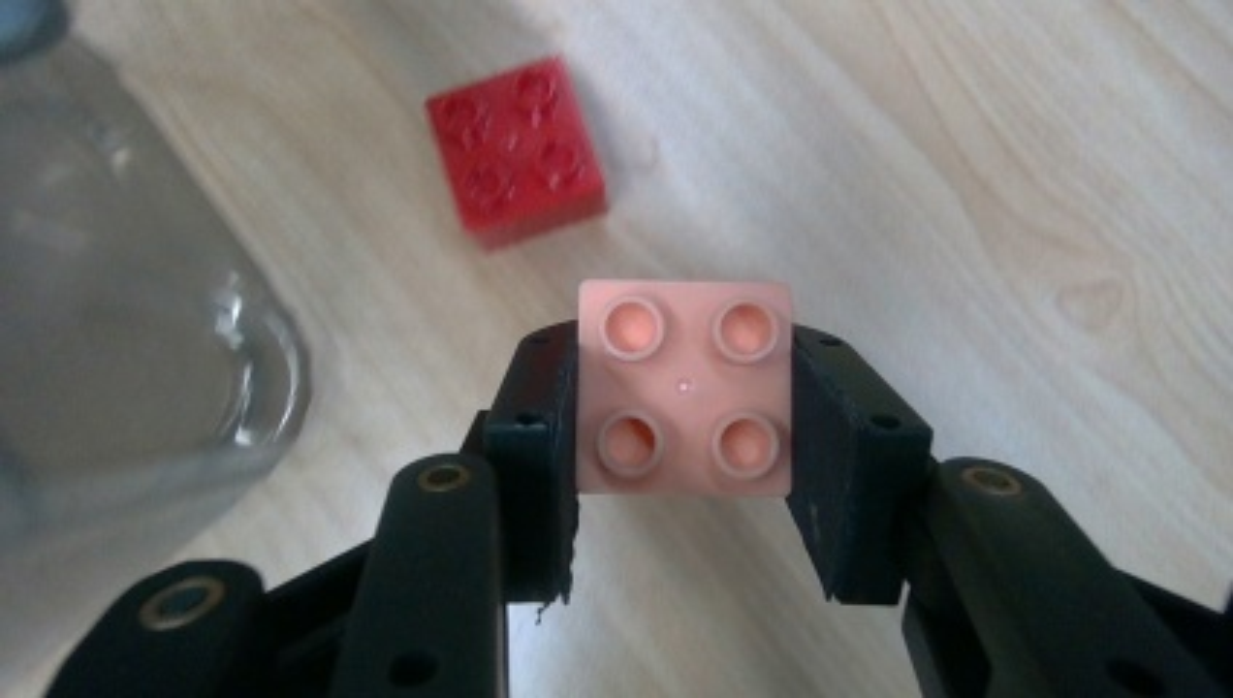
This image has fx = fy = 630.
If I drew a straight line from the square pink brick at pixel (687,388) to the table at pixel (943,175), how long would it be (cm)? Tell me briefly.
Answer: It's about 9.4 centimetres.
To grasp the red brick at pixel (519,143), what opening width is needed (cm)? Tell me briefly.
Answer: Just about 3.1 centimetres.
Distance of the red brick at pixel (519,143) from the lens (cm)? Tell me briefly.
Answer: I'd estimate 13.4 centimetres.
